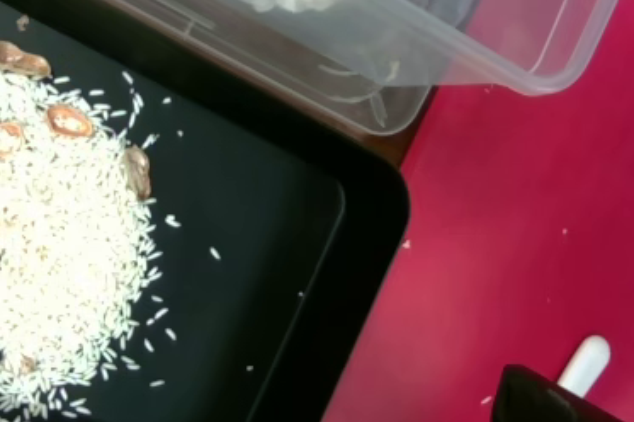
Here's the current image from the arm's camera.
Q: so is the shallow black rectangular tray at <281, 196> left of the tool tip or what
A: No.
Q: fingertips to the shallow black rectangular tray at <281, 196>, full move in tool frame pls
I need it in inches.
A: 0.8 inches right, 1.6 inches down and 6.5 inches forward.
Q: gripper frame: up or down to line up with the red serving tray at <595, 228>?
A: Down.
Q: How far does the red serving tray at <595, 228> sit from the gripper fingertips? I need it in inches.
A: About 12.2 inches.
